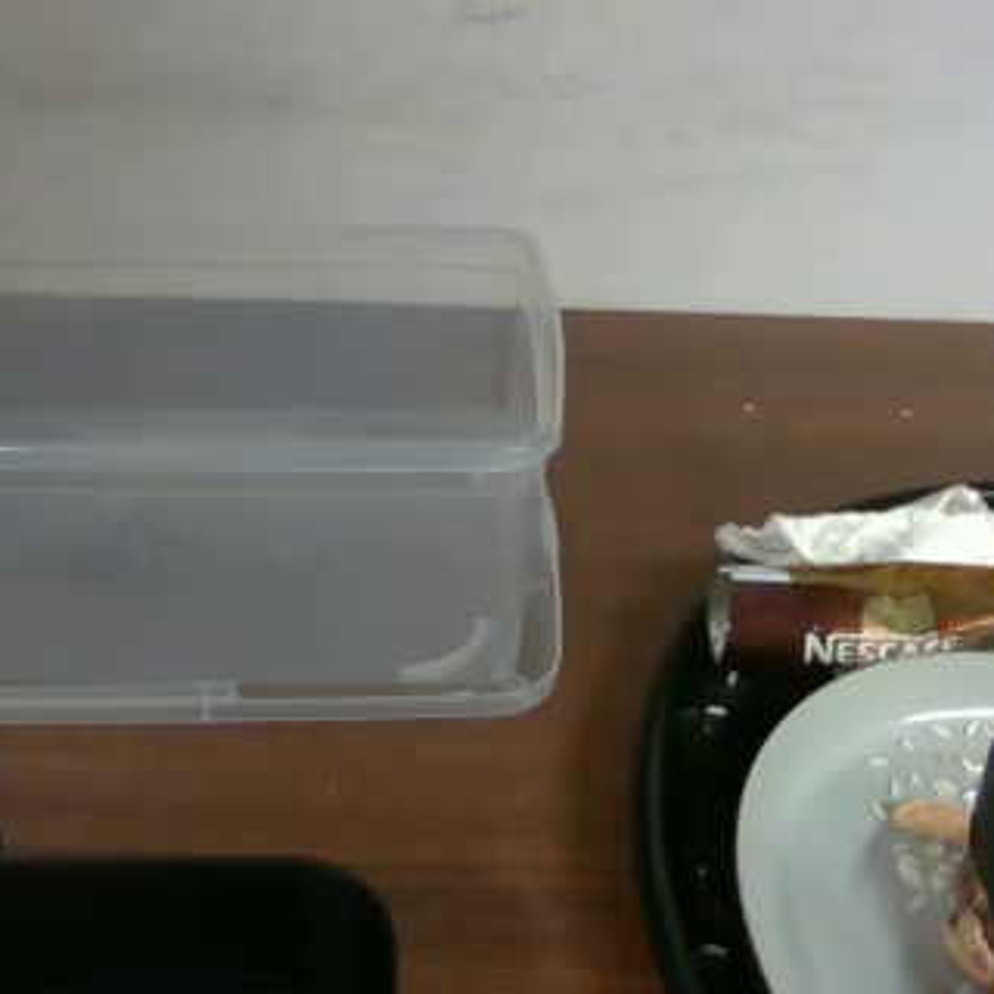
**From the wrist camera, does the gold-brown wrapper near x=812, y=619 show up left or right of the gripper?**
right

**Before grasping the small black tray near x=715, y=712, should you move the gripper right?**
yes

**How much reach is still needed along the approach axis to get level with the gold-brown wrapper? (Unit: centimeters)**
20 centimetres

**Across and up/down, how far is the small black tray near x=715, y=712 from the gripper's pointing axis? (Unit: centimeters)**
7 centimetres to the right; 15 centimetres down

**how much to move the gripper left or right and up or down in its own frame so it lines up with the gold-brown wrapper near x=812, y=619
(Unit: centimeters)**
10 centimetres to the right; 12 centimetres down

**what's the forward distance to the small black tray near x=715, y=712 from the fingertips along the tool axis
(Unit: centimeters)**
18 centimetres

